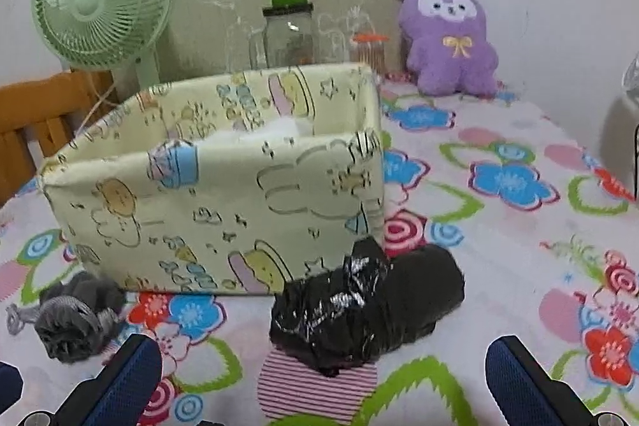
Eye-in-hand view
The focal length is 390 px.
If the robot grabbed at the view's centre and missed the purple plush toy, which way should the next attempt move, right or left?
Right
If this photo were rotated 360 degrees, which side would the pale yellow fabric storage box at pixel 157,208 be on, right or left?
Left
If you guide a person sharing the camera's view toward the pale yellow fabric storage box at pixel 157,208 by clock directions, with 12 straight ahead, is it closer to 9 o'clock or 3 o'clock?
9 o'clock
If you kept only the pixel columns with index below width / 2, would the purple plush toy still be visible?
No
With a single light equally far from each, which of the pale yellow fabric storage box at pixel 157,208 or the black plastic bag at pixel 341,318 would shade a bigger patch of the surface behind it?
The pale yellow fabric storage box
